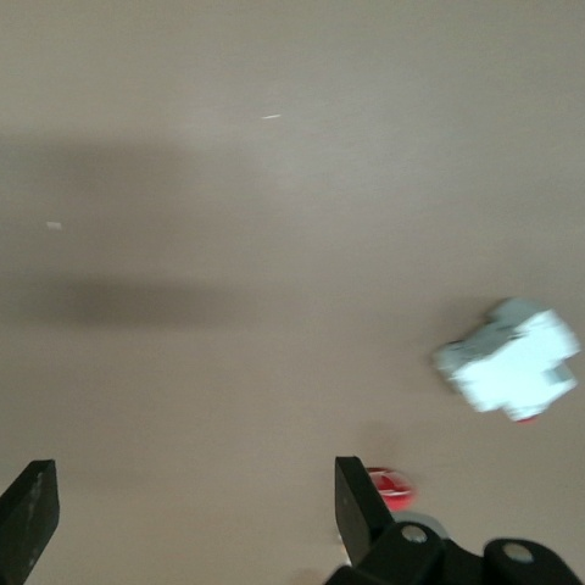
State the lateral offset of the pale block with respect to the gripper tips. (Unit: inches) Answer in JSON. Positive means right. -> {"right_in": 8.4}
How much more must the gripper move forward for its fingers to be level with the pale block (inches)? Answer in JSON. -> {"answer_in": 6.5}
